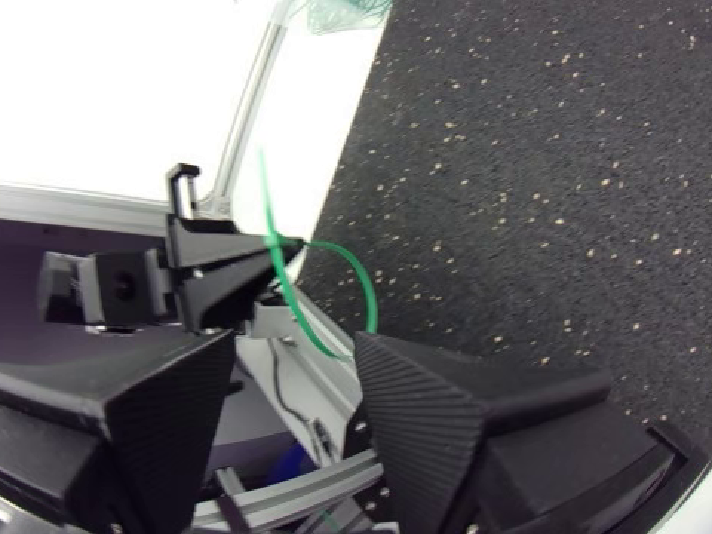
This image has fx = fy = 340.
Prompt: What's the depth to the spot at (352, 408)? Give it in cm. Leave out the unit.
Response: 39.9

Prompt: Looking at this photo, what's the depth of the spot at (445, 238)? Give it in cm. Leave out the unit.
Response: 34.9

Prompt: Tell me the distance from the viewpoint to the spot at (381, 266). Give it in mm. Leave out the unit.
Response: 409

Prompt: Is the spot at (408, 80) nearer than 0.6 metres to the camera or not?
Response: Yes.

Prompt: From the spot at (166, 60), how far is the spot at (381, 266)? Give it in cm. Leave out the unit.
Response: 61.5

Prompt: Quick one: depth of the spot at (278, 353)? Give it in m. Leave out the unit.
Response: 0.575

